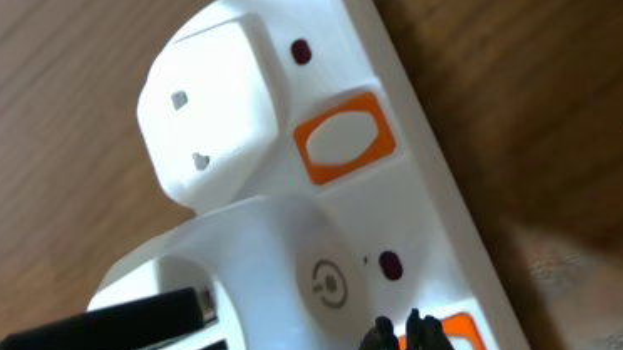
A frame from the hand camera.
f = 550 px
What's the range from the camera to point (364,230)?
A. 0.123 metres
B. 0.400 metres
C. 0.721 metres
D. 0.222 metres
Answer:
A. 0.123 metres
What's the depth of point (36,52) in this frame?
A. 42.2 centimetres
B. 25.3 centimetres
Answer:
B. 25.3 centimetres
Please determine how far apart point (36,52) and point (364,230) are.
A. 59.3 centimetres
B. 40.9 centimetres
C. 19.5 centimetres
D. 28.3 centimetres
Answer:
C. 19.5 centimetres
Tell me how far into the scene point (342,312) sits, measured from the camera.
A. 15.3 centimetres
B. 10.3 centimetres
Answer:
B. 10.3 centimetres
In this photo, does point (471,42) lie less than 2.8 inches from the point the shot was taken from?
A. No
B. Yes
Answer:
A. No
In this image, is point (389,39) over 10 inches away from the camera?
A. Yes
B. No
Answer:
B. No
